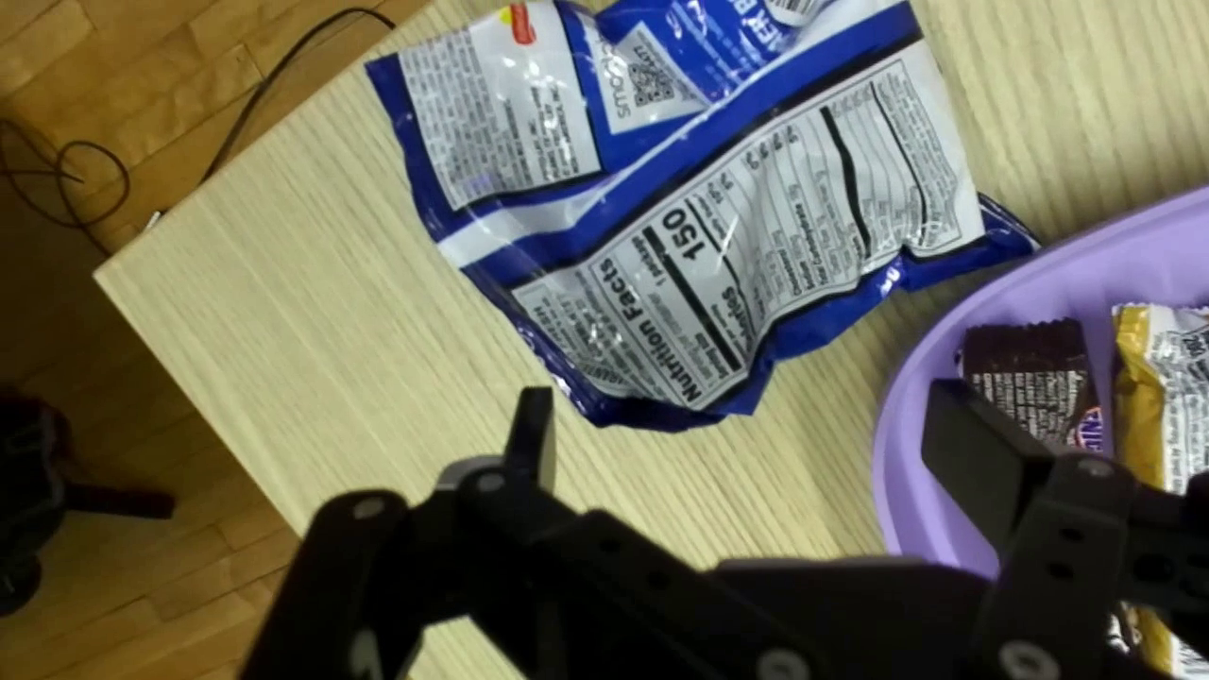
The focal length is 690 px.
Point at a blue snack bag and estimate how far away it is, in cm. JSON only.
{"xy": [698, 216], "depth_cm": 15.7}
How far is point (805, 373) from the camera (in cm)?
22.6
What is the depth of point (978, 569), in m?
0.23
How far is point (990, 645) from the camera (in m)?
0.07
